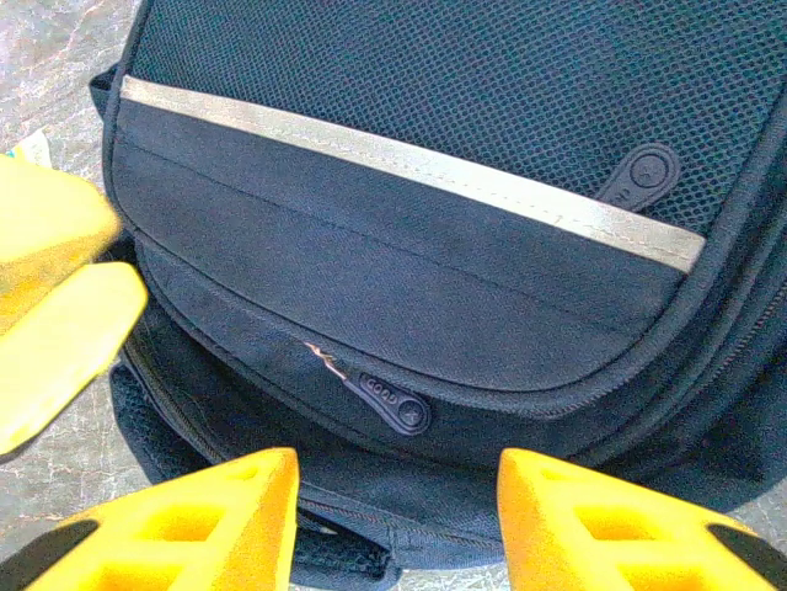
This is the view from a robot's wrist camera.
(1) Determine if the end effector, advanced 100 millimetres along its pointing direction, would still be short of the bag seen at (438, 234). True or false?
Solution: false
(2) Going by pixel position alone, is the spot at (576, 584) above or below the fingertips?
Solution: below
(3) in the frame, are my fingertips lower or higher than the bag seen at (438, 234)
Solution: lower
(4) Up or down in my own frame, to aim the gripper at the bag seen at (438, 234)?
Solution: up
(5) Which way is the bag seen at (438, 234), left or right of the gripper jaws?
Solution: right
